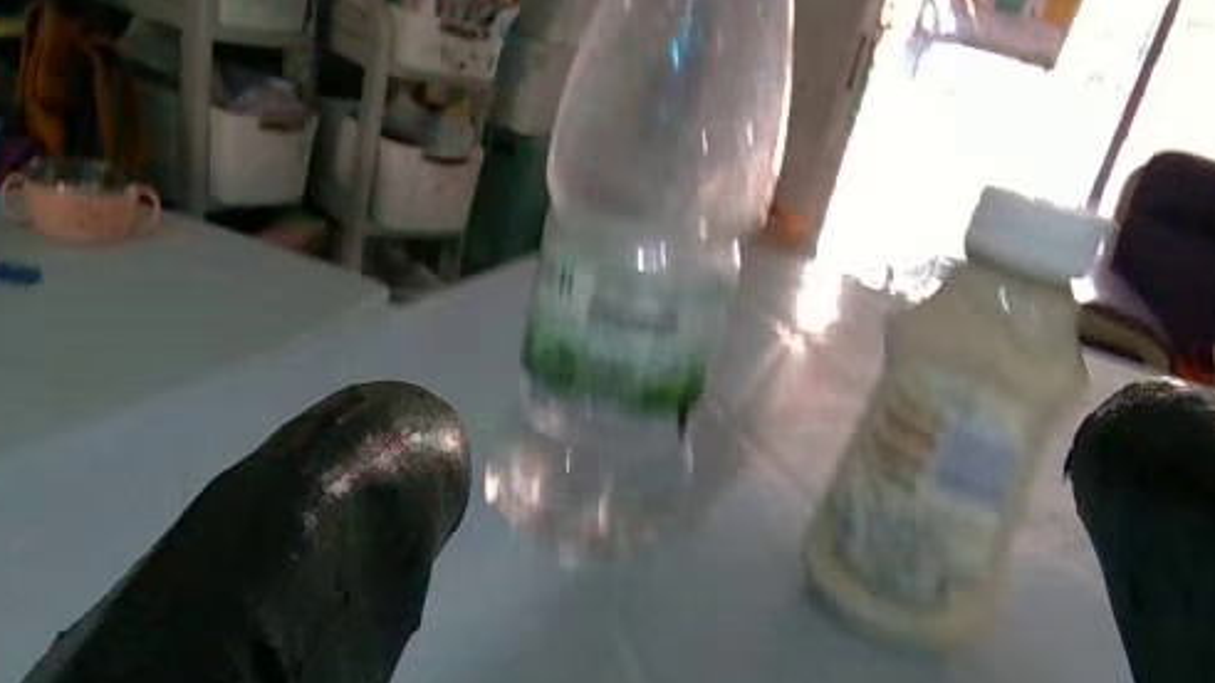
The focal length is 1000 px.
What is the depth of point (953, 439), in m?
0.264
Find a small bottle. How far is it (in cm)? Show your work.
Position in the image: (941, 444)
Edges: (880, 634), (1043, 204)
Apparent span = sqrt((1043 - 880)**2 + (634 - 204)**2) = 460 px
Actual span ~ 12.5 cm
Distance from the camera = focal length * actual span / apparent span = 1000 * 12.5 / 460 = 27.2 cm
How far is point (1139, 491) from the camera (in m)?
0.090
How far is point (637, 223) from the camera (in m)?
0.250
